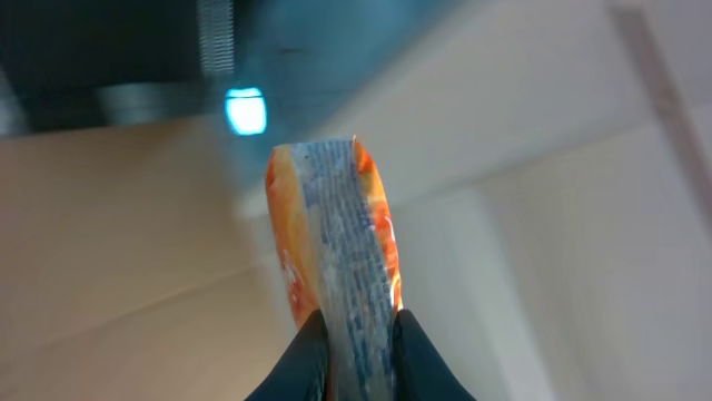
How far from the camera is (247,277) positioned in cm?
84.4

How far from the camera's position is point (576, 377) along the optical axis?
1.03m

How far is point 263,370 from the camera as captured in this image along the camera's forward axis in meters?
0.81

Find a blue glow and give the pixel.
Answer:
(246,111)

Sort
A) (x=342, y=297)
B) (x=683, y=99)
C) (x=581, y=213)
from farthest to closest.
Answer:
1. (x=581, y=213)
2. (x=683, y=99)
3. (x=342, y=297)

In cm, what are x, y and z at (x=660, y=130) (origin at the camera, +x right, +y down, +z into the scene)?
(57.3, -13.3, 68.0)

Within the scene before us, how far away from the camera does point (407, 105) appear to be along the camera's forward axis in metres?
1.23

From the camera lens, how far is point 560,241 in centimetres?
94.3

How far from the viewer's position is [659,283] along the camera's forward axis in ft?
2.50

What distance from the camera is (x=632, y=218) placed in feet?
2.52

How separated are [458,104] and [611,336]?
0.73 m

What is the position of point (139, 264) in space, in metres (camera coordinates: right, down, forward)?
(-0.458, 0.133, 0.751)

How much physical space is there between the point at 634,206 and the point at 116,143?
3.685ft

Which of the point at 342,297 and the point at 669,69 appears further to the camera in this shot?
the point at 669,69

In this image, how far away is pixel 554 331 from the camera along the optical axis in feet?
3.50

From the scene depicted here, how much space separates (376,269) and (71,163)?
0.89 meters

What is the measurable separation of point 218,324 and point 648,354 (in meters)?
0.98

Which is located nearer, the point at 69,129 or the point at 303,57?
the point at 69,129
